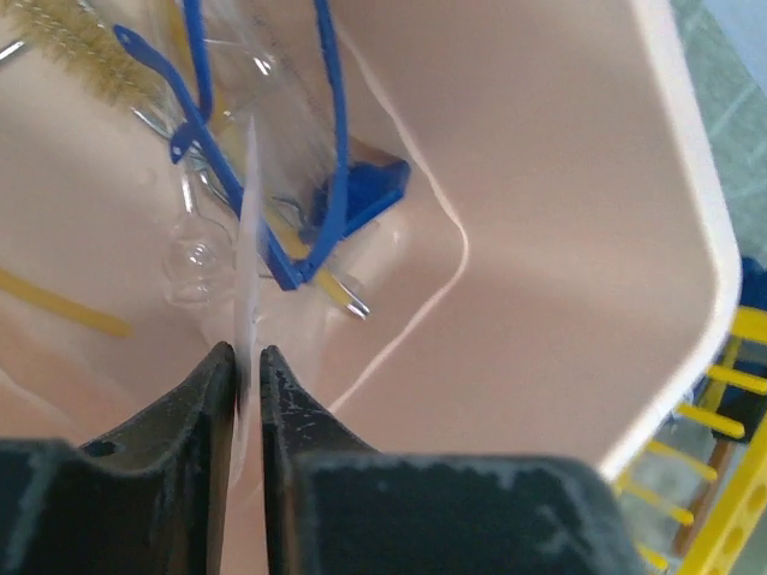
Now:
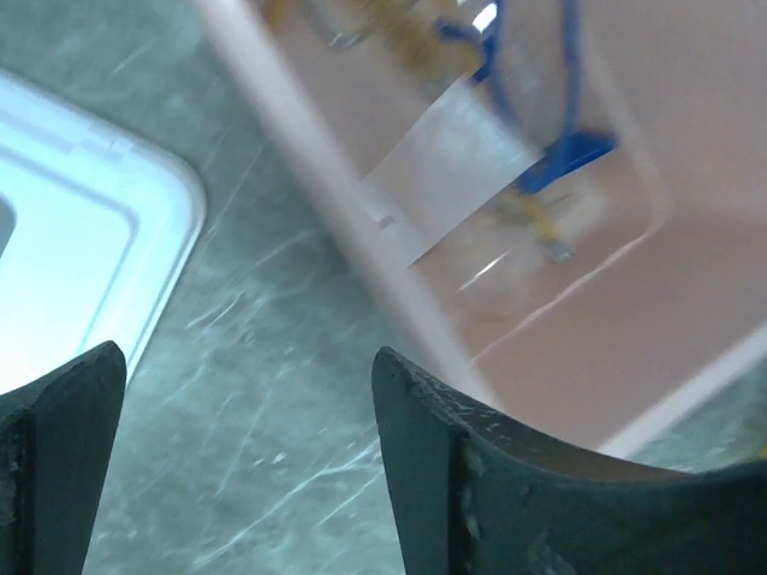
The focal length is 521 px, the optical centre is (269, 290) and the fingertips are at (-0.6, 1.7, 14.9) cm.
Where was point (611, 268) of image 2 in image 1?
[418, 333]
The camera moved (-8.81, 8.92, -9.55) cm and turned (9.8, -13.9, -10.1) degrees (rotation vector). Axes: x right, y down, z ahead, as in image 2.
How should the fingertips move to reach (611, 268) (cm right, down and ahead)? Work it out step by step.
In image 1: (418, 333)
Lens distortion: small
Corrected for the turn = (418, 333) rotated by (-9.8, 13.9, 10.1) degrees = (556, 477)
Disparity in y = 477 - 268 = 209 px
Pixels from centre = 477 - 290 = 187 px
Depth = (focal length * move down - pixels from centre * move ahead) / disparity = (521 * 8.92 - 187 * (-9.55)) / 209 = (4647.32 - (-1785.85)) / 209 = 6433.17 / 209 = 30.8 cm
Right of the camera ≈ 20.5 cm
Down from the camera ≈ -1.3 cm
From the fingertips = (right, down, depth) - fingertips = (20.5, -1.3, 30.8) - (-0.6, 1.7, 14.9) = (21.1, -3.0, 15.9) cm
Is that point where the fingertips would close? no
